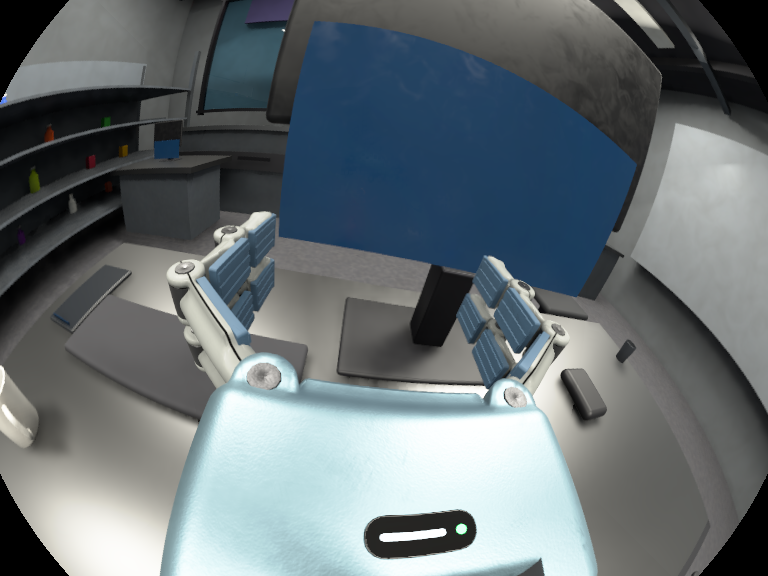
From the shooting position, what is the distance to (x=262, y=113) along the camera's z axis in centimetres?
323.9

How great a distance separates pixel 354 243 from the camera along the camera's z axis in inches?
13.34

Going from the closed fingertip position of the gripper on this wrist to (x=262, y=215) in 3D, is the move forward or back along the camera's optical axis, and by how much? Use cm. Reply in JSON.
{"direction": "back", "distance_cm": 3.1}

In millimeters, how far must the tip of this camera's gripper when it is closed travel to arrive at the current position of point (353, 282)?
464

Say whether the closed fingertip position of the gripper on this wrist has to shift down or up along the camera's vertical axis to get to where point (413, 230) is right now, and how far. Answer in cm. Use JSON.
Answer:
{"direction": "up", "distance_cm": 6.5}

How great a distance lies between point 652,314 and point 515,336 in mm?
4583

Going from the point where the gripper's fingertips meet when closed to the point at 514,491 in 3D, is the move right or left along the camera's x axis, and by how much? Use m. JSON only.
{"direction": "right", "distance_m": 0.030}

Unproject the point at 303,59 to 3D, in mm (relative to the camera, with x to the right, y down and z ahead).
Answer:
(-94, -266, 205)

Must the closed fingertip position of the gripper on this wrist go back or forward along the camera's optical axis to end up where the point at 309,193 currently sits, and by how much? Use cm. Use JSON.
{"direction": "forward", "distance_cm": 14.9}

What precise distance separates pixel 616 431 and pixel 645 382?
9.040 feet

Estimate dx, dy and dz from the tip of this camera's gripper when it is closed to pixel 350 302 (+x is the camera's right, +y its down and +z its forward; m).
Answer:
(-0.064, 0.040, 0.373)

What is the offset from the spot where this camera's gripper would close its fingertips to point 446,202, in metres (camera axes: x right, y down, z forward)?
(0.085, -0.099, 0.163)

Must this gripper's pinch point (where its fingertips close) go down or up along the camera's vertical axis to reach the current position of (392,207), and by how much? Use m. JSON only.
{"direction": "up", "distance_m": 0.091}

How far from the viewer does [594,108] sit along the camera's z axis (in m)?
0.223

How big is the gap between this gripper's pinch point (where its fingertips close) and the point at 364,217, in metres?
0.189

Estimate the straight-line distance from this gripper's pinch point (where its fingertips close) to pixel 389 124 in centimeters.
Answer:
20.7

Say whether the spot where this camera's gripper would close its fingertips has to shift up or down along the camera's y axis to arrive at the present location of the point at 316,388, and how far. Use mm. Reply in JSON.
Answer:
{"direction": "down", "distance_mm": 33}

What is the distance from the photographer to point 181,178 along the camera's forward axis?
153.1 centimetres

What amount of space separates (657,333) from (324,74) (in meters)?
4.633

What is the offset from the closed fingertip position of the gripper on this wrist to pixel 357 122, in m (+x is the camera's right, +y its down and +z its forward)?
(-0.026, -0.179, 0.104)
